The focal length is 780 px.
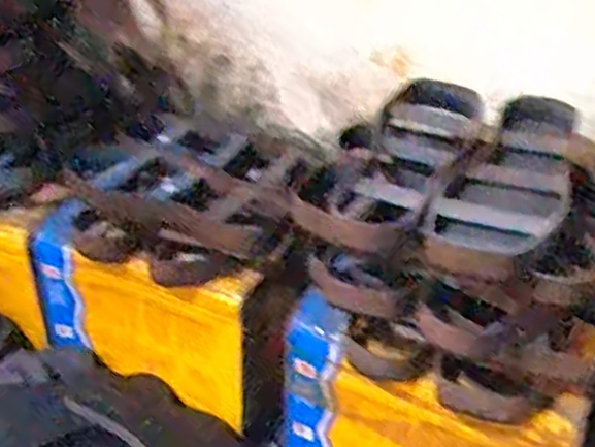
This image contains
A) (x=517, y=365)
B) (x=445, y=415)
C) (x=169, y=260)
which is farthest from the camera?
(x=169, y=260)

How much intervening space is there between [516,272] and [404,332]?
120 mm

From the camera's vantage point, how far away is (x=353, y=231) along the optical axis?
0.639 m

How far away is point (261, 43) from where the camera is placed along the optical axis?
88.2 centimetres

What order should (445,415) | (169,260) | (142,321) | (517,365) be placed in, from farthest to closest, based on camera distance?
1. (142,321)
2. (169,260)
3. (445,415)
4. (517,365)

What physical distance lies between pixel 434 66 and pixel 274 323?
0.312 meters

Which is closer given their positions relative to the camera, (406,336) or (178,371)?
(406,336)

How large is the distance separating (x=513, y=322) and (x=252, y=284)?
0.256m

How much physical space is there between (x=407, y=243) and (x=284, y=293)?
18.2cm

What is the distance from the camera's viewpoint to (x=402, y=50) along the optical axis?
32.40 inches

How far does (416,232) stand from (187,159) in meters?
0.353

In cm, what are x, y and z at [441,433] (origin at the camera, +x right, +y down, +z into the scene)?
(12.8, 18.6, 71.7)

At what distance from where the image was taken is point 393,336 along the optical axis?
679 millimetres

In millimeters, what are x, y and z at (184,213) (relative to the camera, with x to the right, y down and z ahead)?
(-116, -11, 794)

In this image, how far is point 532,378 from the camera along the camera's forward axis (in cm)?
63.9

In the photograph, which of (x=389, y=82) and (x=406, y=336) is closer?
(x=406, y=336)

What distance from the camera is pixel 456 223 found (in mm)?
601

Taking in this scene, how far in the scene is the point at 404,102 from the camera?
75.9cm

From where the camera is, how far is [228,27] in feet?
2.920

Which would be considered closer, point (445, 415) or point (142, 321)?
point (445, 415)

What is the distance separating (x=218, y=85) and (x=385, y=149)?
0.286 meters

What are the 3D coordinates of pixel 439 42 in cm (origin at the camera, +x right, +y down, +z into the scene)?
(14.5, -18.4, 81.1)

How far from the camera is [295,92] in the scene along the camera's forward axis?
89.0 cm
